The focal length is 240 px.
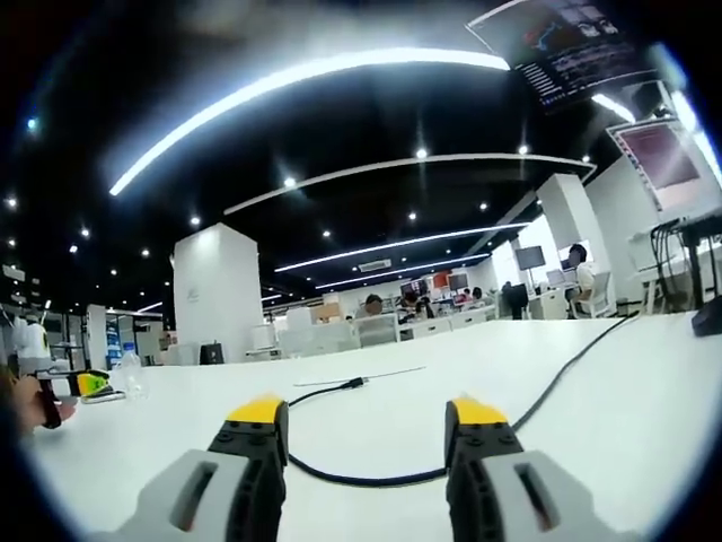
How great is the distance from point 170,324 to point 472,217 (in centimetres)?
614.1

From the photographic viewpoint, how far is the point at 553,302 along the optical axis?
2178 millimetres

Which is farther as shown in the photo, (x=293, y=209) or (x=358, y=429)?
(x=293, y=209)

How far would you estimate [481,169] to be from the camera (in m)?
3.23

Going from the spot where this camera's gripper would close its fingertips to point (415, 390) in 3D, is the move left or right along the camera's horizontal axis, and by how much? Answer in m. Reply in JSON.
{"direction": "right", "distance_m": 0.072}

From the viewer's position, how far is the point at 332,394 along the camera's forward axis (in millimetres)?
411

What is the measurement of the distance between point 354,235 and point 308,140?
2739 millimetres

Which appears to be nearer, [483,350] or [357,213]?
[483,350]

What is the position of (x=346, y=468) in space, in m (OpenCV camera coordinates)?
(-0.015, 0.157, 0.161)

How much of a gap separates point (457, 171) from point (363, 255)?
279.5 centimetres

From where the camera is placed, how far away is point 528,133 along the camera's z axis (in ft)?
7.35

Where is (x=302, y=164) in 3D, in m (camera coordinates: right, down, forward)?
(-0.779, -1.535, 2.665)

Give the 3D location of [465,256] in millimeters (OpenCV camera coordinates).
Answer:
(2489, -717, 5516)

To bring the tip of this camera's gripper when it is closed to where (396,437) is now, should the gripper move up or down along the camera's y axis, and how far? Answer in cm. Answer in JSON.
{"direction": "down", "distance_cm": 10.0}

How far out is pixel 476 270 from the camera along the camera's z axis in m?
5.63

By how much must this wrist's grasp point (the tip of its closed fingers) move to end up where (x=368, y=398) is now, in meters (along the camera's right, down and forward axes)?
(-0.005, 0.129, 0.235)

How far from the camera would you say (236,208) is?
280.1 centimetres

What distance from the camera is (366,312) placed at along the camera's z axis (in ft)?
11.70

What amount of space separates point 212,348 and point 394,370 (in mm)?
2617

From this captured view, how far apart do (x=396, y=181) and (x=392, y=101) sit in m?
1.53

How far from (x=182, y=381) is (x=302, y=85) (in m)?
2.38

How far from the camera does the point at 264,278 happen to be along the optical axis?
5.28 m

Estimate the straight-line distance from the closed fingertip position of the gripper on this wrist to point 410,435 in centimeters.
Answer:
13.1

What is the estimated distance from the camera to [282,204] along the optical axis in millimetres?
3473

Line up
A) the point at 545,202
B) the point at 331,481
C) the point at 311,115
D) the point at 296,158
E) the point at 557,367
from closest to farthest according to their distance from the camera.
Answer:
the point at 331,481 < the point at 557,367 < the point at 311,115 < the point at 296,158 < the point at 545,202

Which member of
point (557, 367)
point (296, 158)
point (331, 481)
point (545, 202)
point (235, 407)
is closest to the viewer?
point (331, 481)

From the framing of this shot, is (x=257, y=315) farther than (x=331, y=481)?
Yes
